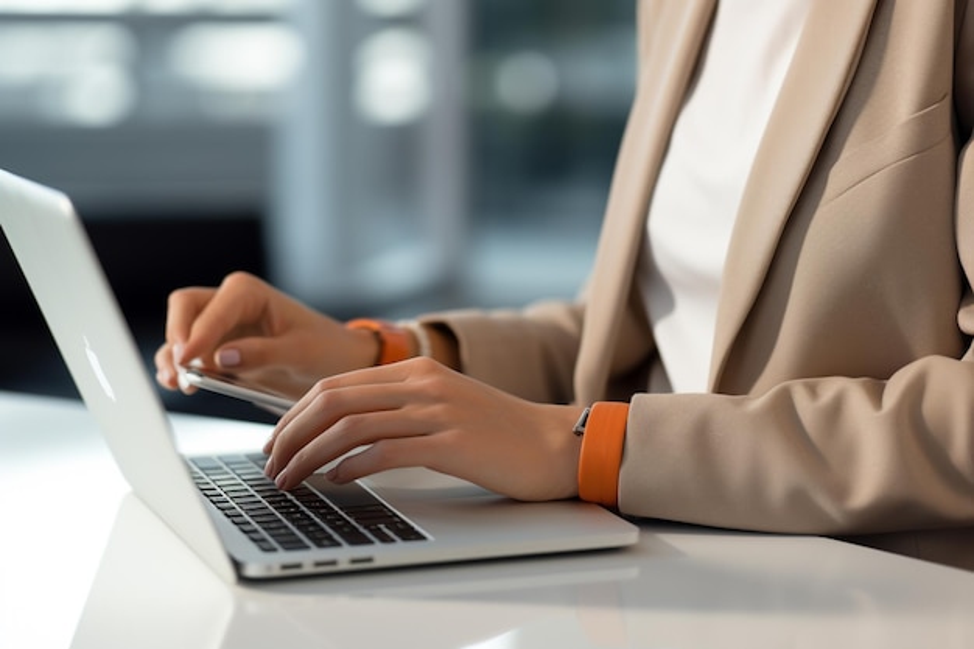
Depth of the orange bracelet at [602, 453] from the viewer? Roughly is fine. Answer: 1.4 m
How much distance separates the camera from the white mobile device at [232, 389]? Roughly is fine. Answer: 1.5 m
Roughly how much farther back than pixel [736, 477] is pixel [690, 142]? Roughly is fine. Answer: 0.3 m
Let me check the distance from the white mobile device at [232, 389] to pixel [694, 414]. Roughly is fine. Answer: 0.3 m
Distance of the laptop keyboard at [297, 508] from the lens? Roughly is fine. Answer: 1.4 m
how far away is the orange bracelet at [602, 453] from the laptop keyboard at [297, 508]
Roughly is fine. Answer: 0.2 m
